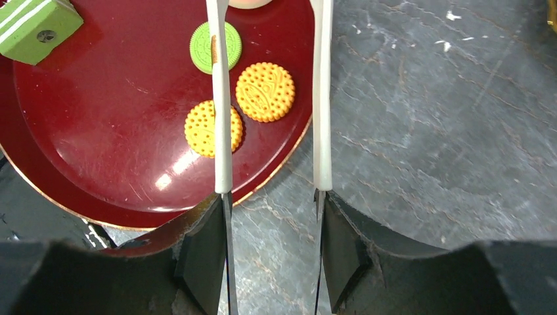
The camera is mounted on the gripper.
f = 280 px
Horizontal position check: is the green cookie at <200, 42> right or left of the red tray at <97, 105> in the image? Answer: right
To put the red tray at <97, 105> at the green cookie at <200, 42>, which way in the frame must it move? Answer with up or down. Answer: up
